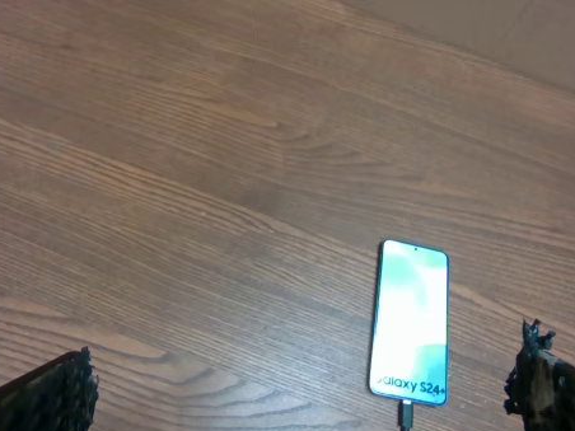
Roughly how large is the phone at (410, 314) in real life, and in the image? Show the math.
Real size ≈ 15.5 cm
Edge pixels: (407, 400), (413, 246)
Size in the image = √((413 − 407)² + (400 − 246)²) = 154 px
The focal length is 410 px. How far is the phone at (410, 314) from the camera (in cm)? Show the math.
Depth = focal length × real size ÷ size in the image = 410 × 15.5 ÷ 154 = 41.3 cm
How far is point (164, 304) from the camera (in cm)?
38.2
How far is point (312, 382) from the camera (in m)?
0.38
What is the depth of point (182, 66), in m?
0.50
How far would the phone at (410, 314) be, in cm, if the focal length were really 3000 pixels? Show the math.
Depth = focal length × real size ÷ size in the image = 3000 × 15.5 ÷ 154 = 301.9 cm
